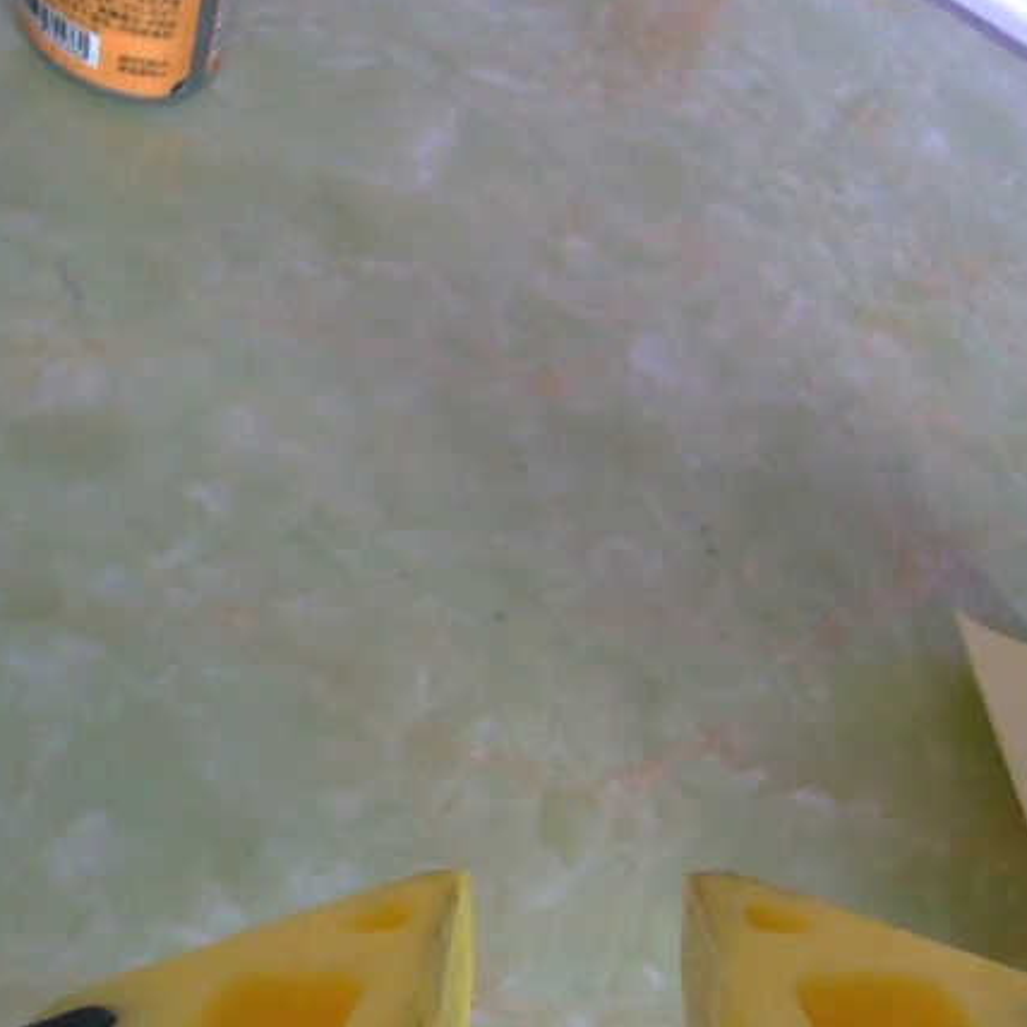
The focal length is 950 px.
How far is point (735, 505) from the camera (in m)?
0.310
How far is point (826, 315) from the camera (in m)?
0.369
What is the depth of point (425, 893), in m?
0.084
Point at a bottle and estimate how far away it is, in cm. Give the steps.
Position in the image: (142, 46)
Opposite edges: (37, 46), (219, 46)
Span in the image = 219 - 37 = 182 px
Real span ≈ 4.6 cm
Depth = focal length · real span / span in the image = 950 · 4.6 / 182 = 24.0 cm
